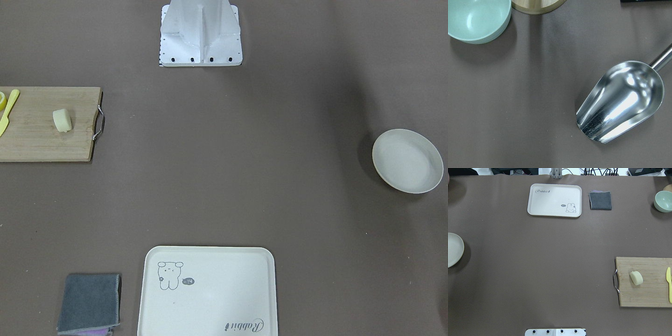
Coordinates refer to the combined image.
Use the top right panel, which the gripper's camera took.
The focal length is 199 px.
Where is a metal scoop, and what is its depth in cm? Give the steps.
Pixel: (622, 101)
Opposite edges: (618, 64), (651, 116)
Apparent span = sqrt((651 - 618)^2 + (116 - 64)^2) = 62 px
Actual span: about 9.7 cm
Depth = focal length * actual span / apparent span = 199 * 9.7 / 62 = 31.1 cm
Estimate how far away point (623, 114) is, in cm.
32.9
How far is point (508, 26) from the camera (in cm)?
39.5
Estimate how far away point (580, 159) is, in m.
0.35
